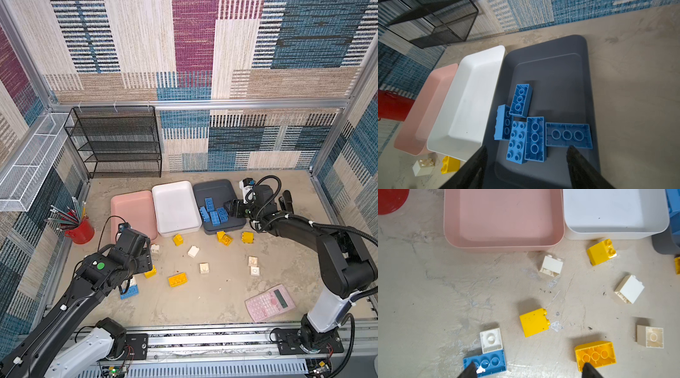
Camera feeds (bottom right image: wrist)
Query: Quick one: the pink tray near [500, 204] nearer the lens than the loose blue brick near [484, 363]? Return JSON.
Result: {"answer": false}
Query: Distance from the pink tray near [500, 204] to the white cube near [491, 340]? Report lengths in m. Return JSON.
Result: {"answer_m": 0.224}
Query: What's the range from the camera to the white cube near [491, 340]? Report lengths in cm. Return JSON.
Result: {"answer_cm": 23.1}
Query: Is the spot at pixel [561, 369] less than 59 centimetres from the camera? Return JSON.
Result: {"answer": true}
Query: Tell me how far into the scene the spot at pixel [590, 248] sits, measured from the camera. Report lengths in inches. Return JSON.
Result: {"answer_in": 10.3}
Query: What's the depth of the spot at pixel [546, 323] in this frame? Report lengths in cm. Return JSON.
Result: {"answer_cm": 22.4}
